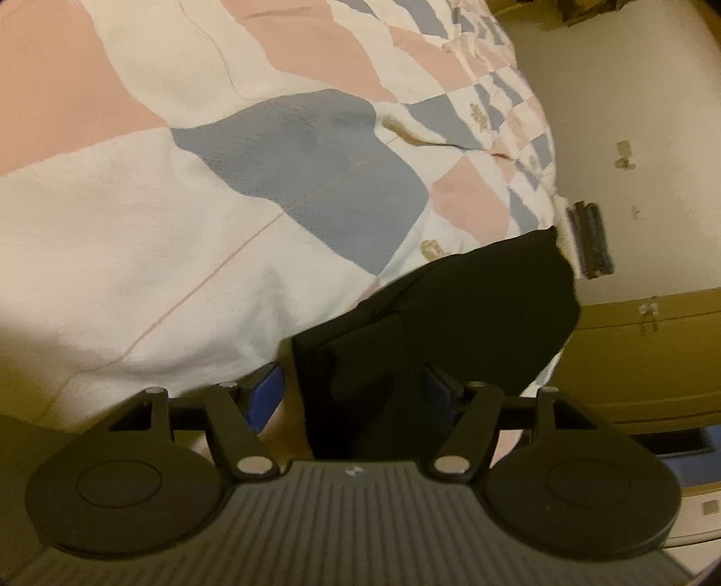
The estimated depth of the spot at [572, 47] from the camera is 1442 millimeters.
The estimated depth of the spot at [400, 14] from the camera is 379 millimeters.
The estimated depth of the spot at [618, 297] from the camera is 1600 millimeters.
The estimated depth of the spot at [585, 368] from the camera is 1578 millimeters.
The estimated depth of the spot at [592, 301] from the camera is 1721 millimeters.
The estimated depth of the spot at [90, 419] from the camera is 82 millimeters.
